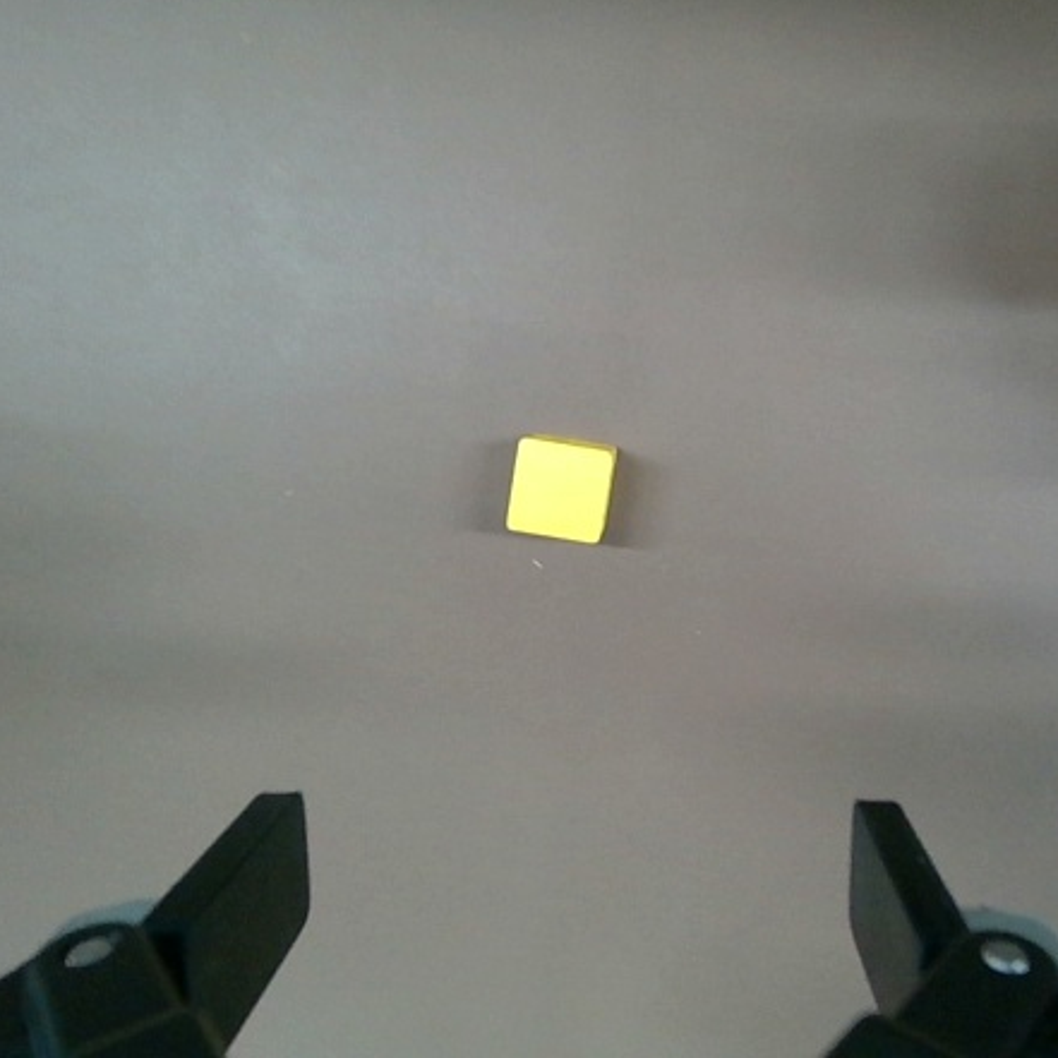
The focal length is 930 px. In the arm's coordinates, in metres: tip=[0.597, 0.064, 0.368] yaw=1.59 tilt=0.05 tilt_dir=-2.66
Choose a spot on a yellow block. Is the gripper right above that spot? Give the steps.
Yellow block: pixel (560, 493)
Going straight down, the gripper lands at: (638, 542)
Gap right in the picture ≈ -0.039 m
Gap up in the picture ≈ 0.034 m
Picture right, in the arm's axes = (cos(yaw), sin(yaw)) = (cos(1.59), sin(1.59)) = (-0.019, 1.000)
Picture up, in the arm's axes = (-sin(yaw), cos(yaw)) = (-1.000, -0.019)
Move = gap right * picture right + gap up * picture up = -0.039 * (-0.019, 1.000) + 0.034 * (-1.000, -0.019) = (-0.033, -0.040) m
New position = tip + move = (0.597, 0.064) + (-0.033, -0.040) = (0.564, 0.024) m
Distance to move = sqrt((-0.033)^2 + (-0.040)^2) = 0.052 m
Lined up (within 0.02 m)? 0.052 >= 0.02, so no
